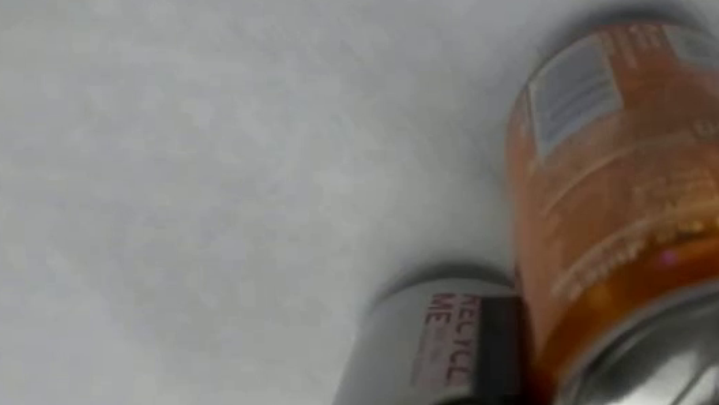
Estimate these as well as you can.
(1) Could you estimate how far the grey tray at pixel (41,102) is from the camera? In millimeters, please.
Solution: 243 mm.
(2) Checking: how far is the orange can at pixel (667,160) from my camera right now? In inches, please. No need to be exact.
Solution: 6 in.
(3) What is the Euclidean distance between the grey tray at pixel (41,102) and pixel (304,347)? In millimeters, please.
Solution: 85 mm.
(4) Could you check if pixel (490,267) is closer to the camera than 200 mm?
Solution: No.
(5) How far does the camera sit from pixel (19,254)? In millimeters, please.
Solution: 263 mm.
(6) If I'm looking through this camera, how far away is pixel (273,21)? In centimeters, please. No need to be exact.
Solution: 22 cm.
